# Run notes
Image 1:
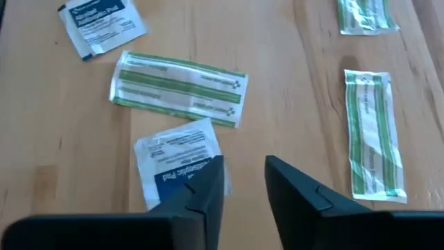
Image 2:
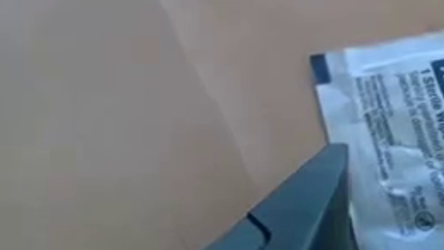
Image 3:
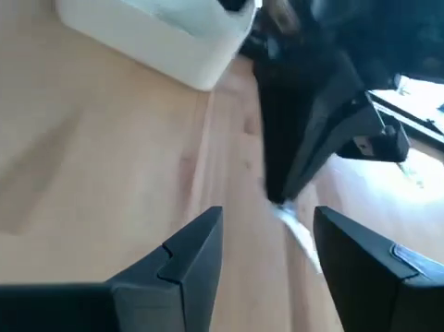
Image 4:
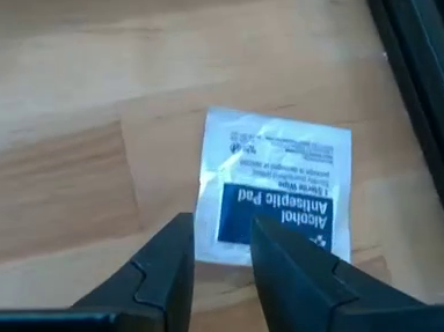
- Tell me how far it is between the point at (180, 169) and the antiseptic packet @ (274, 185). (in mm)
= 32
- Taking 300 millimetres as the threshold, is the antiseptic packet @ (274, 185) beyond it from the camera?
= Nope.
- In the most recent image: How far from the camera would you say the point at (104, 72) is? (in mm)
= 128
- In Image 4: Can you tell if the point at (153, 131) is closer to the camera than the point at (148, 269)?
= Nope.
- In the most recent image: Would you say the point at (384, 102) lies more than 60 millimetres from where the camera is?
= Yep.
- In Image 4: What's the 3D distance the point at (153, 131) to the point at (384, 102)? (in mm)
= 87
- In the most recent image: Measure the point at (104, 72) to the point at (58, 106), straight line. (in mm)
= 20
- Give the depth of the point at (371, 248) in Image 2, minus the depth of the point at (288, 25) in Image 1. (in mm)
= -57
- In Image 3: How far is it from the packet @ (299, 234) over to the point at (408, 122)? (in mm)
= 425
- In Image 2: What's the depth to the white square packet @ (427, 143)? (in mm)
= 119
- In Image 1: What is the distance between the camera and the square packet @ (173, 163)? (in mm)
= 142
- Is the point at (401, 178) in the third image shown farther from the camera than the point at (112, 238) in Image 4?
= Yep.
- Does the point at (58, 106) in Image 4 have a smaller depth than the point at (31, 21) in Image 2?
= Yep.
